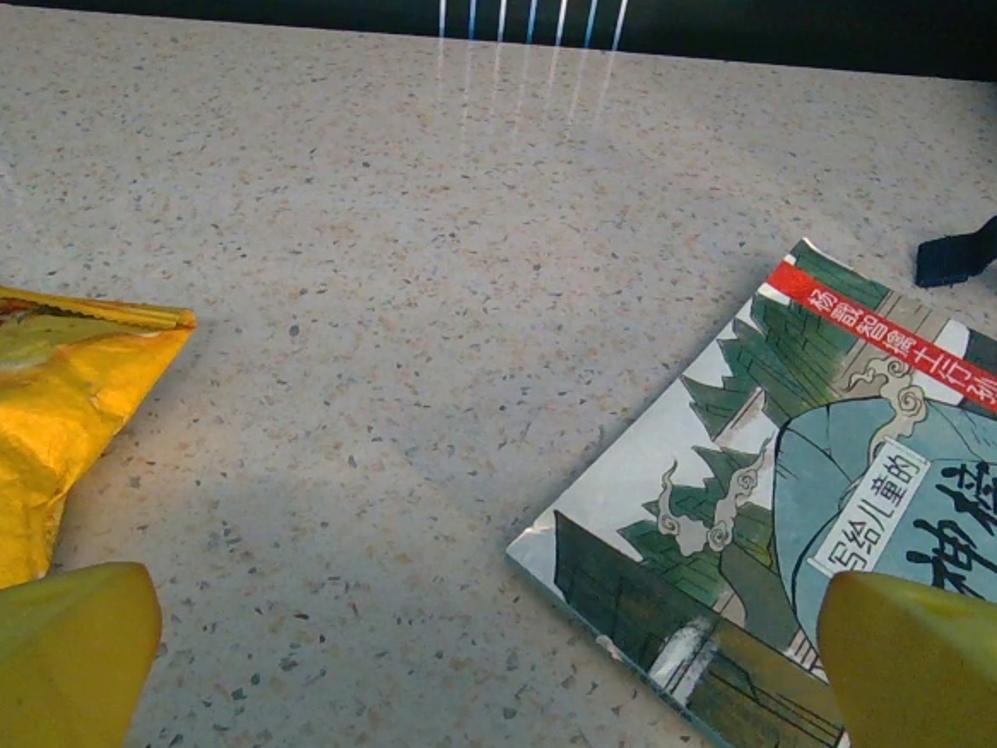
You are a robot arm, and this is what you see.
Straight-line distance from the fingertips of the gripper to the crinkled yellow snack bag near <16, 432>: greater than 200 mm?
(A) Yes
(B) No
(B) No

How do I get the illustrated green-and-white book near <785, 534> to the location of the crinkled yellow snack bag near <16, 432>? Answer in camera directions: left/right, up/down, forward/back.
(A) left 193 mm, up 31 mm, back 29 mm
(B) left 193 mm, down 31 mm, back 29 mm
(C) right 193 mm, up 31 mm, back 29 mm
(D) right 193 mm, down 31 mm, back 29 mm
(A) left 193 mm, up 31 mm, back 29 mm

